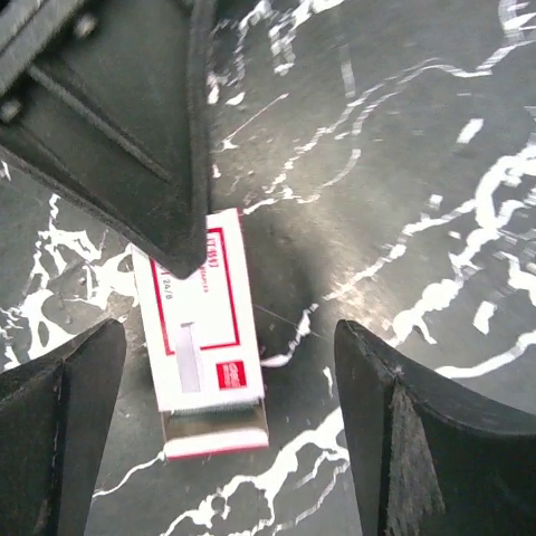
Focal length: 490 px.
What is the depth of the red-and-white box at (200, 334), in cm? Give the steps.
True span ≈ 3.9 cm
Edge pixels: (147, 342), (254, 327)
Apparent span = √((254 − 147)² + (342 − 327)²) = 108 px
Depth = focal length × true span / apparent span = 490 × 3.9 / 108 = 17.7 cm
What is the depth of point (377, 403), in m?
0.10
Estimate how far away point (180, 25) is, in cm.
12.2
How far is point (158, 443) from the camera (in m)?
0.19
